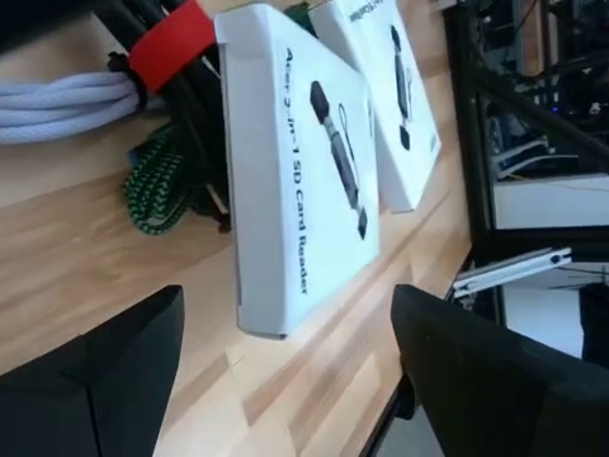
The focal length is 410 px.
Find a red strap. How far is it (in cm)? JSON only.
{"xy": [174, 45], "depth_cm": 12.4}
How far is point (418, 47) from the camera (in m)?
0.430
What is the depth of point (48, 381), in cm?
5.9
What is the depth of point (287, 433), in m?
0.232
